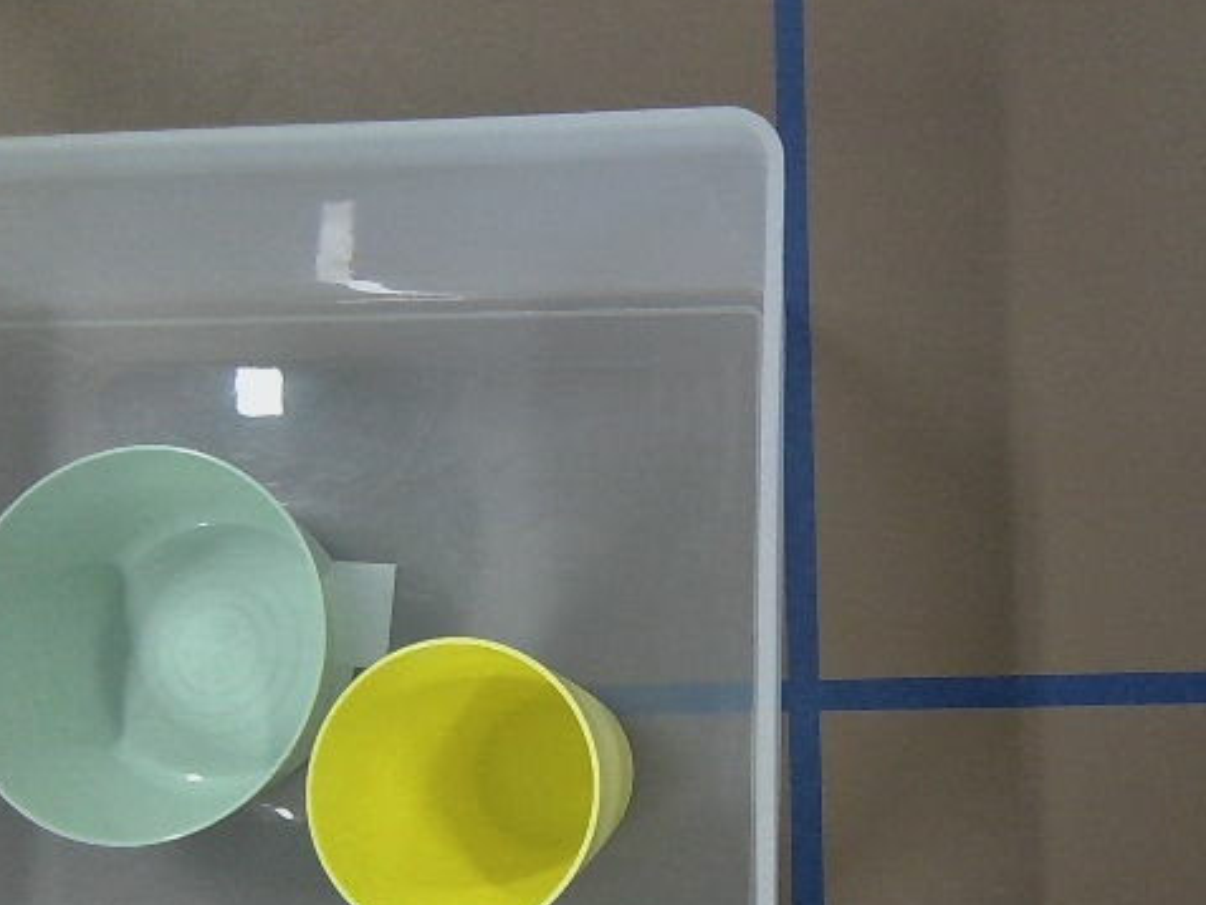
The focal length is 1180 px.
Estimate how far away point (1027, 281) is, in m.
0.38
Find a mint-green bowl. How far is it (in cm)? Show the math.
Location: (155, 681)
Edges: (155, 448), (155, 840)
Span in pixels = 840 − 448 = 392 px
Real span ≈ 11.8 cm
Depth = focal length × real span / span in pixels = 1180 × 11.8 / 392 = 35.5 cm
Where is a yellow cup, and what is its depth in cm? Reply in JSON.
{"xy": [469, 774], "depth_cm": 36.6}
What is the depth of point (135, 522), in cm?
38.9
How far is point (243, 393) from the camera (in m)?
0.40
